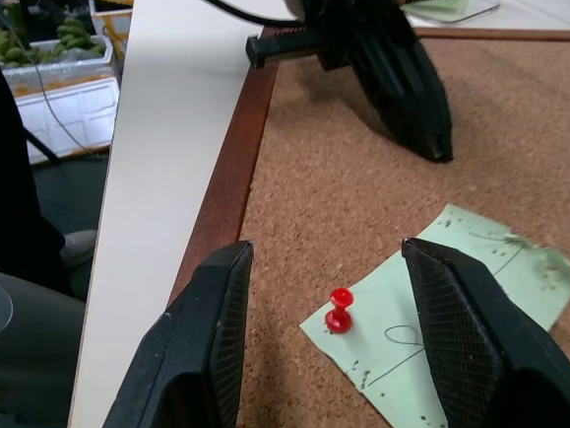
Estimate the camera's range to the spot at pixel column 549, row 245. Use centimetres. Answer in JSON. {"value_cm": 14.4}
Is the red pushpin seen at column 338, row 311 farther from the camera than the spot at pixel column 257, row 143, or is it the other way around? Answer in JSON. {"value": "spot at pixel column 257, row 143"}
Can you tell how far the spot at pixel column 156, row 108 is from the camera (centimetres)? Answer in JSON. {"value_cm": 22.7}
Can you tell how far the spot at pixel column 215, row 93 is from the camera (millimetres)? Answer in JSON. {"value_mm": 239}
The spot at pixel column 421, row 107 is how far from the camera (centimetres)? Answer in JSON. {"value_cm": 17.4}
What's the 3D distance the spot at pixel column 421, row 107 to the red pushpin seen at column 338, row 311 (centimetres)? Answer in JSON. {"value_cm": 10.6}
